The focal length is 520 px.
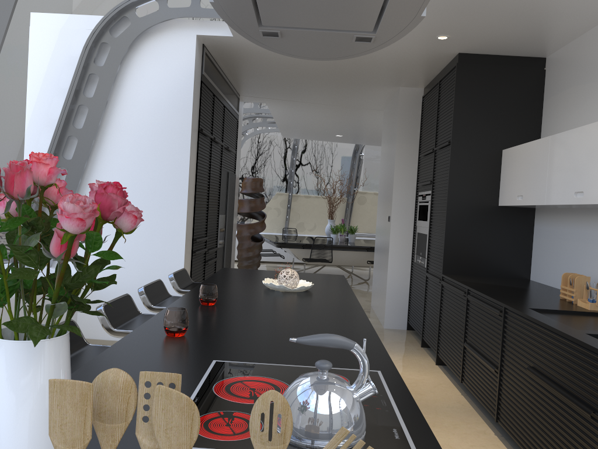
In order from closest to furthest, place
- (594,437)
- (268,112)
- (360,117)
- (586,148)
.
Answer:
(594,437) < (586,148) < (360,117) < (268,112)

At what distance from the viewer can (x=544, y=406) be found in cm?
271

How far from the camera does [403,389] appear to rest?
5.16ft

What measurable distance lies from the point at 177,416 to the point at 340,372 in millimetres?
1114

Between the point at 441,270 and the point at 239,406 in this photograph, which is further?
the point at 441,270

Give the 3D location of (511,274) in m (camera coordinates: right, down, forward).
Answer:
(1.98, 0.46, 4.81)

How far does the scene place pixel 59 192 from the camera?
88cm

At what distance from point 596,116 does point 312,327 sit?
293 cm

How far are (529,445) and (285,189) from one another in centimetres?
1037

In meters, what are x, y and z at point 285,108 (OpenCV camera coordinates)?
(-0.20, -1.78, 7.94)

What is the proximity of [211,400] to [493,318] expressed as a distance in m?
2.64

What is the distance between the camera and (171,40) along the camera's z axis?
4716 mm

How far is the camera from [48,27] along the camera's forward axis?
3979 millimetres

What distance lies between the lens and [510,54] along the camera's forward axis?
15.5 feet

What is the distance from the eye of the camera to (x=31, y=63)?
3934 millimetres

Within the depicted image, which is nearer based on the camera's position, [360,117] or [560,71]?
[560,71]

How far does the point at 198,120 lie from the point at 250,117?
590cm

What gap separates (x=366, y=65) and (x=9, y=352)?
5034mm

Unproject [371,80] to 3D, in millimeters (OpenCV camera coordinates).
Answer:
(828, -1654, 5949)

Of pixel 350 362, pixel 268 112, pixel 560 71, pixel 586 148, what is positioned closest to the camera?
pixel 350 362

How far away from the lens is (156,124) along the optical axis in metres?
4.74

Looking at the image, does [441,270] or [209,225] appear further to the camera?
[209,225]

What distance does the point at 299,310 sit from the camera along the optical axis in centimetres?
270
